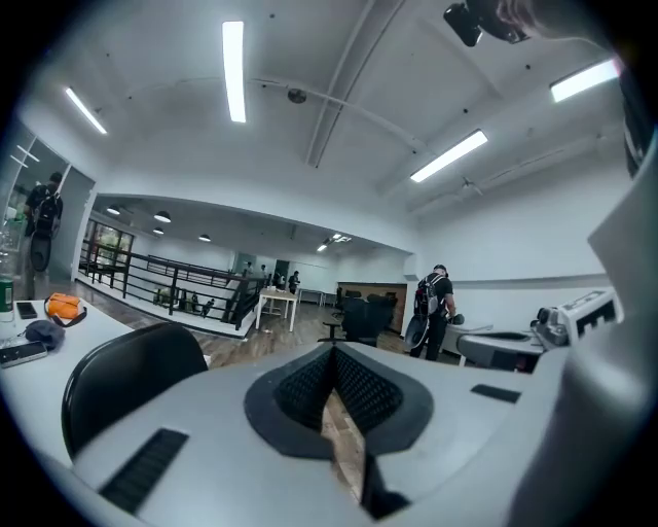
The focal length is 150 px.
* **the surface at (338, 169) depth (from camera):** 3.0 meters.
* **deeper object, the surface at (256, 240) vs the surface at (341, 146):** The surface at (256, 240).
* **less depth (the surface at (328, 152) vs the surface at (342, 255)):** The surface at (328, 152).
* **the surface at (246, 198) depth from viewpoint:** 2.5 meters.
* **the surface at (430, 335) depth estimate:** 1.9 meters.
